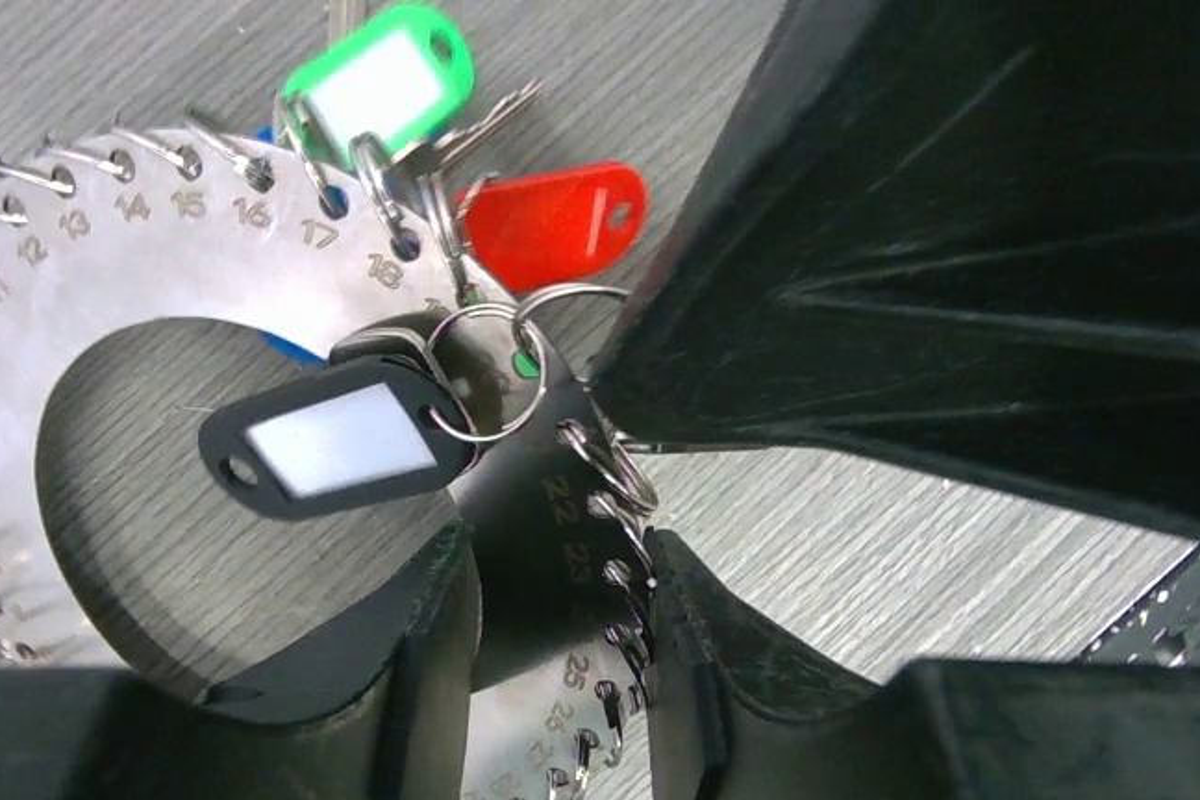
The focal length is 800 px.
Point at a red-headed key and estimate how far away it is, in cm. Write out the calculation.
Location: (554, 221)
Endpoints: (549, 173), (566, 281)
Size in the image = sqrt((566 - 549)^2 + (281 - 173)^2) = 109 px
Real size ≈ 2.0 cm
Depth = focal length * real size / size in the image = 800 * 2.0 / 109 = 14.7 cm
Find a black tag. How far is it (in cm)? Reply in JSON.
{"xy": [325, 445], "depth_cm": 11.6}
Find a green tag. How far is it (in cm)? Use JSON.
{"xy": [391, 82], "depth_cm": 13.1}
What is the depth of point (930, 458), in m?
0.082
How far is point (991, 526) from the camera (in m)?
0.190
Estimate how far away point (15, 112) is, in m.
0.157
